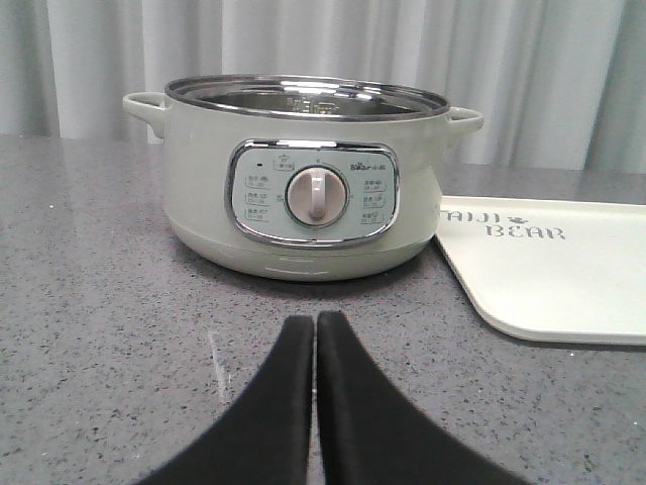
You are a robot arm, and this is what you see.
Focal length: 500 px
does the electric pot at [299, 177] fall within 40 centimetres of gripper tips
Yes.
